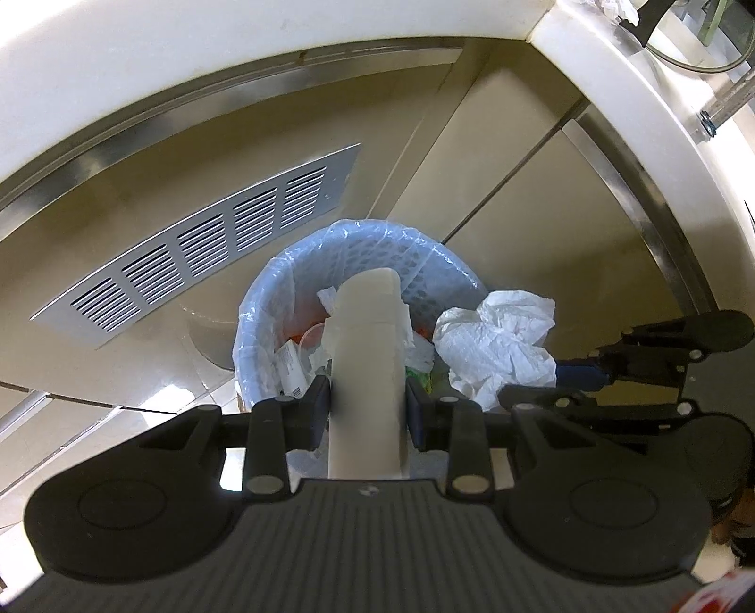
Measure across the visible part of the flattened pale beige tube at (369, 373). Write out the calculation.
True size ≈ 3.1 cm
Edge pixels: (330, 373), (405, 373)
Size in pixels = 405 - 330 = 75 px
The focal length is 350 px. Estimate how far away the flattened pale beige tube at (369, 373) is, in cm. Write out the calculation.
Depth = focal length · true size / size in pixels = 350 · 3.1 / 75 = 14.5 cm
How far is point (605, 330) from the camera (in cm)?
24.7
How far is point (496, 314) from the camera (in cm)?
20.8
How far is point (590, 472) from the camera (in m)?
0.056
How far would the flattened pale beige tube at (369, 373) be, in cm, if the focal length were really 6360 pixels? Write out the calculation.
Depth = focal length · true size / size in pixels = 6360 · 3.1 / 75 = 262.9 cm
